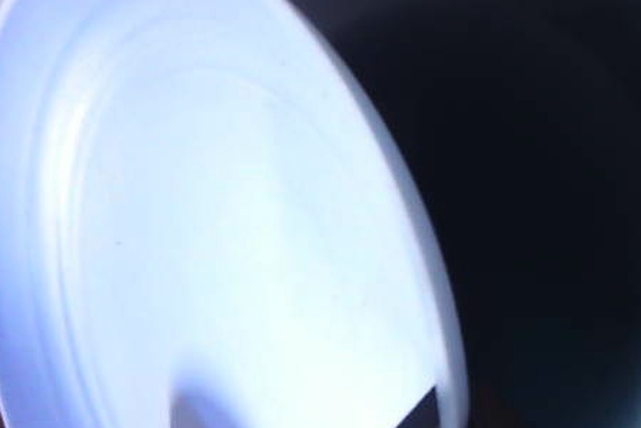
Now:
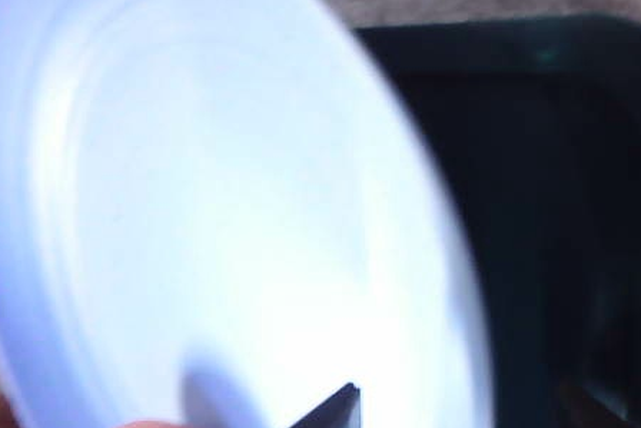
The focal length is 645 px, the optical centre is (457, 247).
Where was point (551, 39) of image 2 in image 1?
out of view
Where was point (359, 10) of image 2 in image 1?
out of view
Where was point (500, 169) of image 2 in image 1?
out of view
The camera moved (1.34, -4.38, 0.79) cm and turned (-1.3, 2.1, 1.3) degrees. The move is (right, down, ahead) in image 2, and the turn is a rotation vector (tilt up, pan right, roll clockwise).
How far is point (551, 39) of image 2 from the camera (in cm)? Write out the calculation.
In image 1: out of view, so can't triangulate
Depth ≈ 11.3 cm
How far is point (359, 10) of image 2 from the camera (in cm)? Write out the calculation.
In image 1: out of view, so can't triangulate
Depth ≈ 14.0 cm
